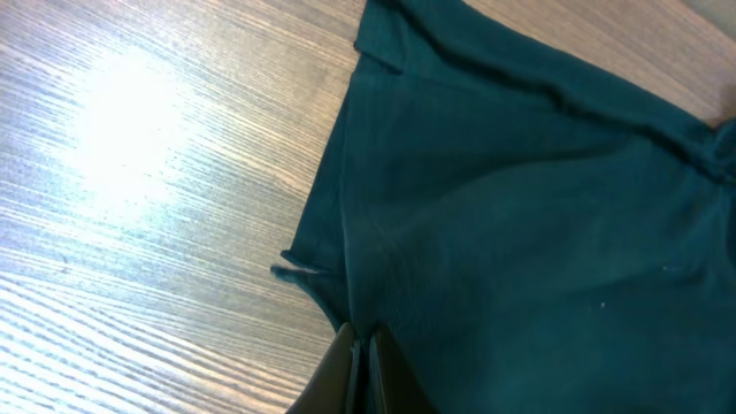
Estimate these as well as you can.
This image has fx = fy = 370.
Comparing the surface at (504,225) with the surface at (238,138), the nearer to the camera is the surface at (238,138).
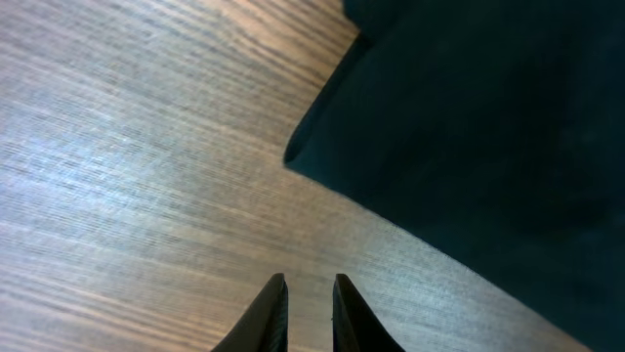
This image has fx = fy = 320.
Comparing the surface at (503,332) with the surface at (287,177), the nearer to the camera is the surface at (287,177).
